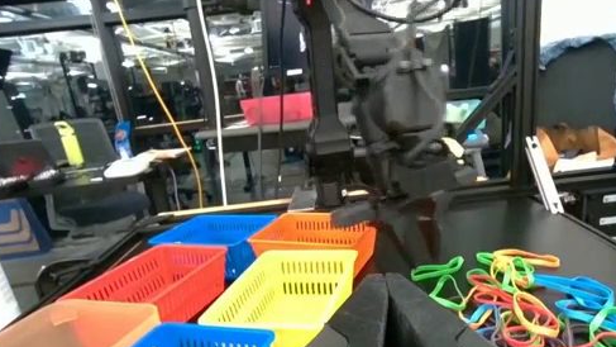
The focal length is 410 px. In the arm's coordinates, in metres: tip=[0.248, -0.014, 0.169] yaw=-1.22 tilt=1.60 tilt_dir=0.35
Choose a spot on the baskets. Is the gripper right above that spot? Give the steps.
Baskets: at (282, 285)
Where the gripper would land: below the image
Gap right in the image ≈ -0.106 m
Gap up in the image ≈ 0.337 m
Image right, in the arm's axes = (cos(yaw), sin(yaw)) = (cos(-1.22), sin(-1.22)) = (0.344, -0.939)
Image up, in the arm's axes = (-sin(yaw), cos(yaw)) = (0.939, 0.344)
Move = gap right × image right + gap up × image up = -0.106 × (0.344, -0.939) + 0.337 × (0.939, 0.344) = (0.280, 0.215) m
Goal = tip + move = (0.248, -0.014) + (0.280, 0.215) = (0.528, 0.201) m
Length of the move = √(0.280² + 0.215²) = 0.353 m
Lined up (within 0.02 m)? 0.353 ≥ 0.02, so no
